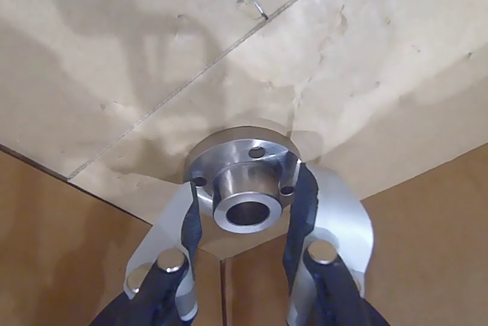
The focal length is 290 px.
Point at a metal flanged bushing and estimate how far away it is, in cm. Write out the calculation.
Pixel: (243, 173)
Opposite edges: (228, 231), (250, 126)
Size in pixels = sqrt((250 - 228)**2 + (231 - 126)**2) = 107 px
Actual size ~ 4.5 cm
Depth = focal length * actual size / size in pixels = 290 * 4.5 / 107 = 12.2 cm
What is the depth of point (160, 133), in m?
0.12
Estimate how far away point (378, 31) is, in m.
0.09
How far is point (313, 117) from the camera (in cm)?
11.6
